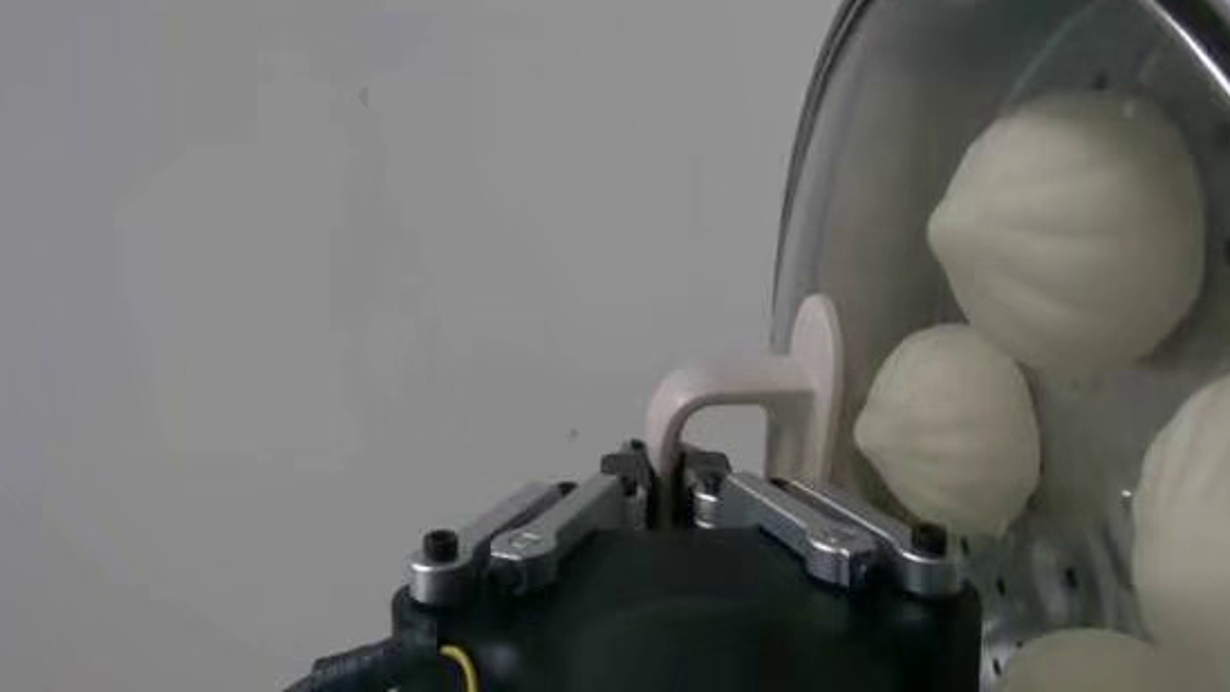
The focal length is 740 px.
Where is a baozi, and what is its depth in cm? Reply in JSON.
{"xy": [1067, 220], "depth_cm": 17.6}
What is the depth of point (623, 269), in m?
0.493
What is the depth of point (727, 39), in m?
0.479
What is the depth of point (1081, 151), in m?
0.178
